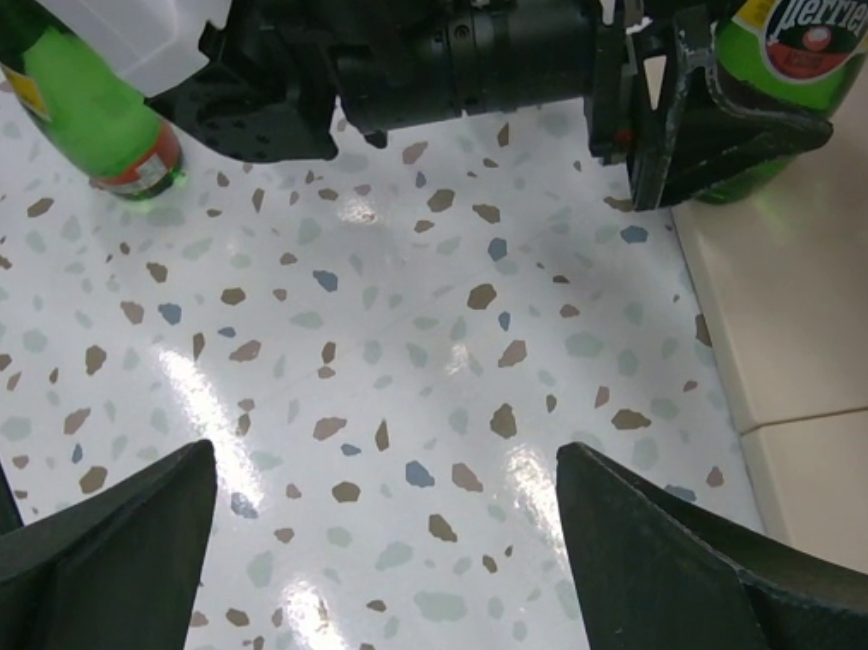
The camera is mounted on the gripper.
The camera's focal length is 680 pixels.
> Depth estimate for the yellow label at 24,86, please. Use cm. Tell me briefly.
Somewhere near 35.7 centimeters.
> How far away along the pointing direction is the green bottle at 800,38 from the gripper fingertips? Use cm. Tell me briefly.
About 20.1 centimeters.
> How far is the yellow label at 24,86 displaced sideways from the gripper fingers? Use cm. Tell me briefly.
Should be 19.5 centimeters left.
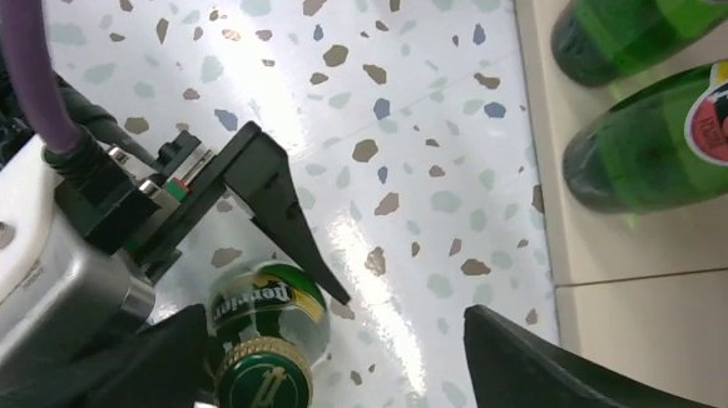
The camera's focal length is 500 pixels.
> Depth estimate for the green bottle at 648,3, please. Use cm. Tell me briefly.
Somewhere near 25.0 centimeters.
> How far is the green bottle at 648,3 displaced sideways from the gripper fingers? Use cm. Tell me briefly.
Should be 16.1 centimeters right.
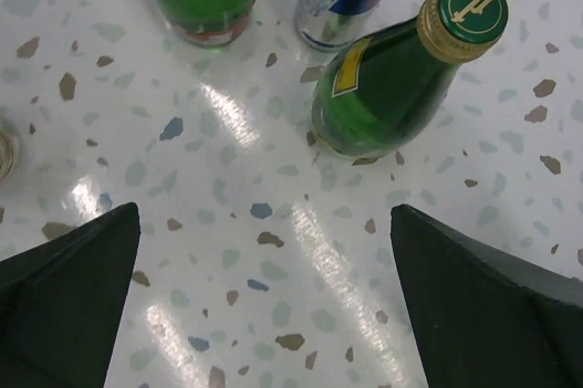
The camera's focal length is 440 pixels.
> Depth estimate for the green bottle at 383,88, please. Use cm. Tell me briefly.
Somewhere near 20.2 centimeters.
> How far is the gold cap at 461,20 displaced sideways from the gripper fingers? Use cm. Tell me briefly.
Should be 6.7 centimeters right.
